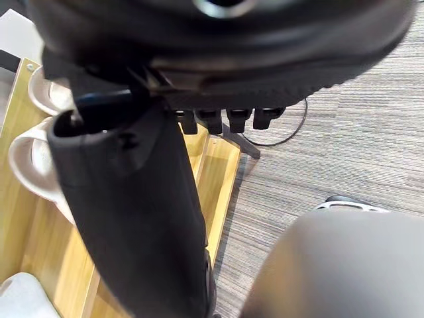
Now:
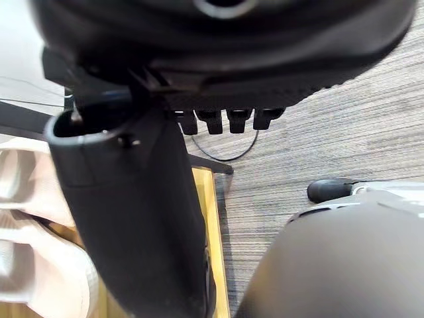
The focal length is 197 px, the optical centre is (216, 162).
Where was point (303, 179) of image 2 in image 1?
[325, 189]
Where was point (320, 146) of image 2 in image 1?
[358, 164]
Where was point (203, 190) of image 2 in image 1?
[226, 164]
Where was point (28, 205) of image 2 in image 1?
hidden
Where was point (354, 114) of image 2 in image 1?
[407, 145]
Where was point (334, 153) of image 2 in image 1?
[368, 175]
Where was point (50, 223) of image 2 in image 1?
hidden
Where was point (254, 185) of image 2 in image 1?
[274, 177]
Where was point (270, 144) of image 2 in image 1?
[307, 143]
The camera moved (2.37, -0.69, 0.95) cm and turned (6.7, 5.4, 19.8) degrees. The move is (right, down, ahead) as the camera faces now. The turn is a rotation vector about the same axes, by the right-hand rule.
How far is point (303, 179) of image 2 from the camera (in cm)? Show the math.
Match in image 1: (325, 189)
Lens distortion: small
With the camera's turn undone = (325, 189) rotated by (-6.7, -5.4, -19.8) degrees = (310, 176)
Shift in x = 310 - 303 = 7 px, too small to triangulate
Depth ~ 52.3 cm
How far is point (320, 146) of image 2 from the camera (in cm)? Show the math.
Match in image 1: (358, 164)
Lens distortion: small
With the camera's turn undone = (358, 164) rotated by (-6.7, -5.4, -19.8) degrees = (328, 144)
Shift in x = 328 - 320 = 8 px, too small to triangulate
Depth ~ 51.1 cm
